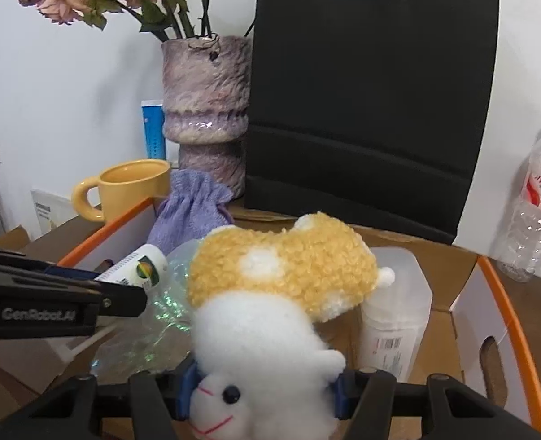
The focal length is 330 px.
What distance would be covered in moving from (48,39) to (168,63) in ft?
2.075

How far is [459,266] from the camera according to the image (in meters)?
0.267

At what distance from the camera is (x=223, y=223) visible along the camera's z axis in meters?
0.279

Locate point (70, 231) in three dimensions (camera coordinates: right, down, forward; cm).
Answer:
(-27.8, 0.6, 40.8)

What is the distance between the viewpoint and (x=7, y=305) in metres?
0.081

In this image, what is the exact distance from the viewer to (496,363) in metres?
0.178

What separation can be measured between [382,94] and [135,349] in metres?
0.302

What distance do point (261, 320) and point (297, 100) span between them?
28.1 cm

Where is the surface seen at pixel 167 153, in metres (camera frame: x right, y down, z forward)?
(-0.169, -0.114, 0.529)

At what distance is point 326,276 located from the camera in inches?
5.63

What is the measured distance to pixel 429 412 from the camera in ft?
0.216

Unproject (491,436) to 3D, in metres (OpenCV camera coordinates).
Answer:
(0.048, 0.042, 0.047)

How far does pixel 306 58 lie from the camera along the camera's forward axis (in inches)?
12.55

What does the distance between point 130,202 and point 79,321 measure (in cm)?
27.1

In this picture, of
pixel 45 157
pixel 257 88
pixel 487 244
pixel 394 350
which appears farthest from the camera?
pixel 45 157

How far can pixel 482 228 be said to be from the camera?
1.319 feet

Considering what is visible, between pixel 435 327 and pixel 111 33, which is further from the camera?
pixel 111 33

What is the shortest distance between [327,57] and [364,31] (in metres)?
0.049

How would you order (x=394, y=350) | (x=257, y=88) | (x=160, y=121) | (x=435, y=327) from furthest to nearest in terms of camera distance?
(x=160, y=121) → (x=257, y=88) → (x=435, y=327) → (x=394, y=350)

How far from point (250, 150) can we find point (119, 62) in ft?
1.430

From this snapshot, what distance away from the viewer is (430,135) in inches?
11.13

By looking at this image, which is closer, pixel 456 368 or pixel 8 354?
pixel 8 354
